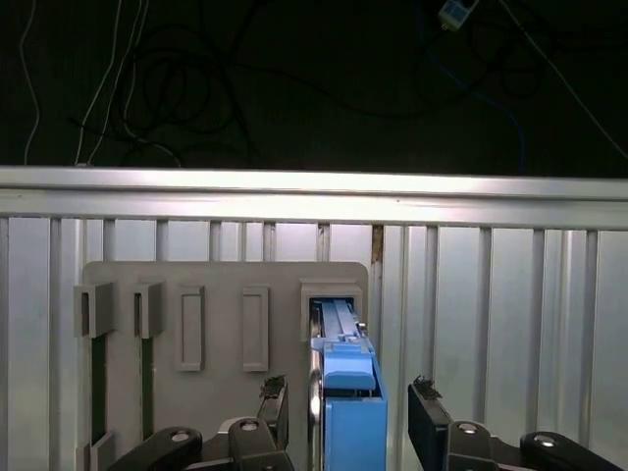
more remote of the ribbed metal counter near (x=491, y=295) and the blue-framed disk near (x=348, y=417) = the ribbed metal counter
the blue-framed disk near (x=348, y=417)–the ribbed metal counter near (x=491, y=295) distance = 19.9 centimeters
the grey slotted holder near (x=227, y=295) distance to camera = 27.6 centimeters
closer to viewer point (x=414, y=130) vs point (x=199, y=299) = point (x=199, y=299)
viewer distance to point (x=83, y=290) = 25.5 centimeters
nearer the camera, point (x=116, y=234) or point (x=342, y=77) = point (x=116, y=234)
